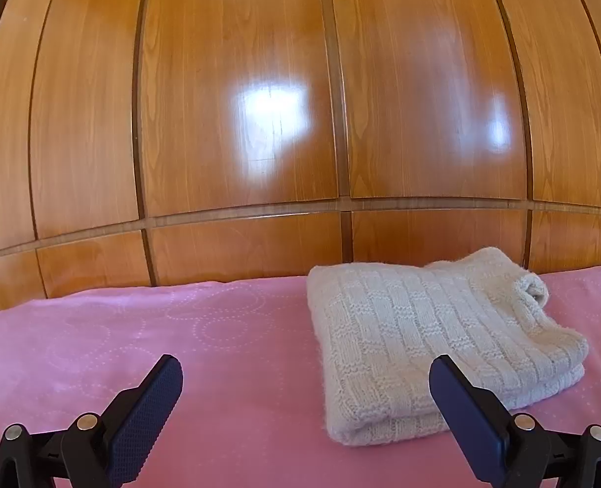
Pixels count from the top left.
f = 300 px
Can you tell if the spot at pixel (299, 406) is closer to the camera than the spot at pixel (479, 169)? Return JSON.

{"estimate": true}

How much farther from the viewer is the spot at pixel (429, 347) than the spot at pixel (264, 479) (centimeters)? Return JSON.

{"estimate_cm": 5.4}

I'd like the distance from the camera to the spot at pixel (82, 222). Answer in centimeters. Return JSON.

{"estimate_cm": 55.0}

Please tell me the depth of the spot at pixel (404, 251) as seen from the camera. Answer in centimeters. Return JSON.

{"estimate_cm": 52.7}

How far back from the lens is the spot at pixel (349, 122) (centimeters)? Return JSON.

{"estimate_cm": 49.1}

